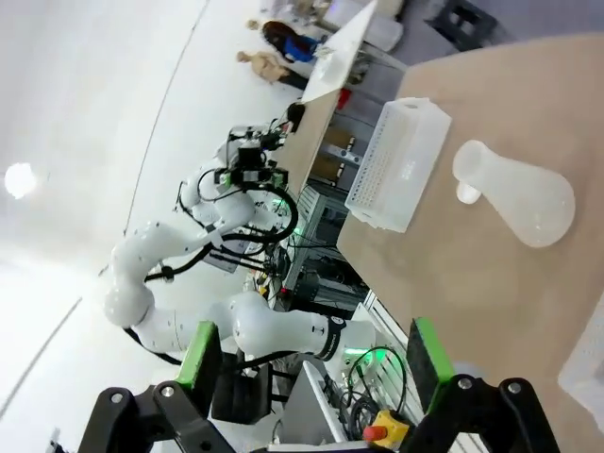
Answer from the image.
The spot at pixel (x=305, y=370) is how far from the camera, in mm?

1127 mm

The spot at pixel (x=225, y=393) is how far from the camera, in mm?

2524 mm

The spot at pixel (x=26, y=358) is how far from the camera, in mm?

2058 mm

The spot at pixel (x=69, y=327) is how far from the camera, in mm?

2684 mm

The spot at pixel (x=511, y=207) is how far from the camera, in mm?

330 mm

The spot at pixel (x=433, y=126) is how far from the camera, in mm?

633 mm

